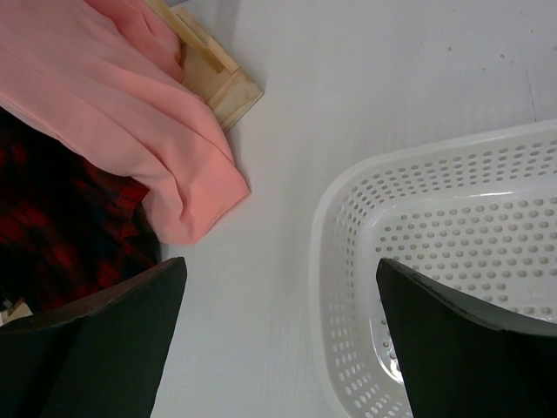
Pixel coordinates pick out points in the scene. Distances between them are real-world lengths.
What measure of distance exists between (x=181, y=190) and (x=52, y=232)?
159 millimetres

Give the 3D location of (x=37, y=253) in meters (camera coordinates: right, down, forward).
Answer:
(-0.284, 0.037, 0.391)

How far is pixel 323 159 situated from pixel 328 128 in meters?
0.044

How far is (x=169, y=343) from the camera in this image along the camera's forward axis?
0.131 meters

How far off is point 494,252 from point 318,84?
30.3 centimetres

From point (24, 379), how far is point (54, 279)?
419 millimetres

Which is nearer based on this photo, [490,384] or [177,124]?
[490,384]

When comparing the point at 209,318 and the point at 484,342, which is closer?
the point at 484,342

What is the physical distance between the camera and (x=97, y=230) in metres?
0.453

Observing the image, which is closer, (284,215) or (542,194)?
(542,194)

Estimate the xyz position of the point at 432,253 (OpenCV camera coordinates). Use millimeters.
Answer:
(157, 34, 352)

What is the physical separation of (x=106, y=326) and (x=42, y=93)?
0.308m

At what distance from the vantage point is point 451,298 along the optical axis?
0.316ft

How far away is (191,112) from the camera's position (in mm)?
442

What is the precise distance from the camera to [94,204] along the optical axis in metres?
0.446

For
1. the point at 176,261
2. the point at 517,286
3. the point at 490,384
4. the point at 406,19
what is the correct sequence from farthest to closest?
the point at 406,19 → the point at 517,286 → the point at 176,261 → the point at 490,384

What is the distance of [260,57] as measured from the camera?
0.520m

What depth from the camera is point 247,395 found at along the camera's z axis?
409 millimetres

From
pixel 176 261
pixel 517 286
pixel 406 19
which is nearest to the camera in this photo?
pixel 176 261

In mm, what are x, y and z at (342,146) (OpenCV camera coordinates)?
(78, -94, 427)

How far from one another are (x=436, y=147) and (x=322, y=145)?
0.176 metres

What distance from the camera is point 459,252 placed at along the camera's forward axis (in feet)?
1.124

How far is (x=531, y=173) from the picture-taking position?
0.308 m
